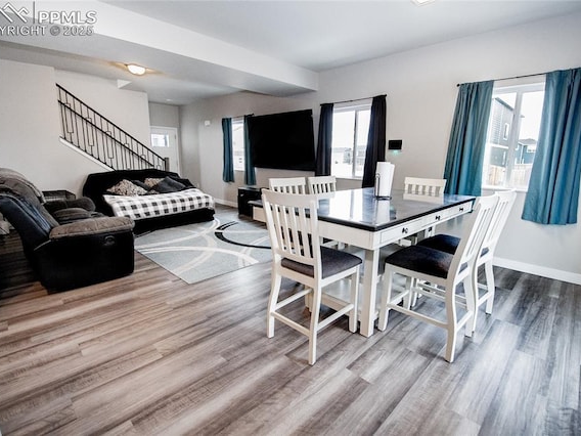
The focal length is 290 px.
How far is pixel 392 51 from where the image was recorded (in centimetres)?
396

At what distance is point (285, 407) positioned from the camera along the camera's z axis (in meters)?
1.50

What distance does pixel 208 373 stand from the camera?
1.74 m

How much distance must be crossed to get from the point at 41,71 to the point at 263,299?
5581mm

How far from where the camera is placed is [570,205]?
2.94m

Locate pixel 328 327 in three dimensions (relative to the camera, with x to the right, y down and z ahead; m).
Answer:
(0.29, 0.83, 2.22)

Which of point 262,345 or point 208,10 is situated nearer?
point 262,345

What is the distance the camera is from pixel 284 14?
118 inches

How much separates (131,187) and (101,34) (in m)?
3.03

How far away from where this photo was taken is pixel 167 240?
14.3 ft

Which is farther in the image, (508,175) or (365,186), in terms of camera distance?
(365,186)

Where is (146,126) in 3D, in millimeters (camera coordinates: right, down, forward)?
(-3323, -2120, 6835)

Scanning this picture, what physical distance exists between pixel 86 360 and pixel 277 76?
4118 millimetres

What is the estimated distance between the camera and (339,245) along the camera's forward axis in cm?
309

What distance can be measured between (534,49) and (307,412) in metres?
4.02

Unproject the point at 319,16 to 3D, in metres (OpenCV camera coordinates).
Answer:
(0.30, -2.09, 3.03)

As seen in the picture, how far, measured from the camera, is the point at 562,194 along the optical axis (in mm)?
2955

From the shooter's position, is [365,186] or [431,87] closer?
[431,87]

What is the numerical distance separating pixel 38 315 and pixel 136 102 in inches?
222

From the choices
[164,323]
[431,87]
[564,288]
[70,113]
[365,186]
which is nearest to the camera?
[164,323]

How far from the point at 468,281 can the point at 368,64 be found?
3.57m

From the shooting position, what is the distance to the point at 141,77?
17.8 feet

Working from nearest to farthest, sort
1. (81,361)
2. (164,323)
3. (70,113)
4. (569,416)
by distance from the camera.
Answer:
(569,416) → (81,361) → (164,323) → (70,113)
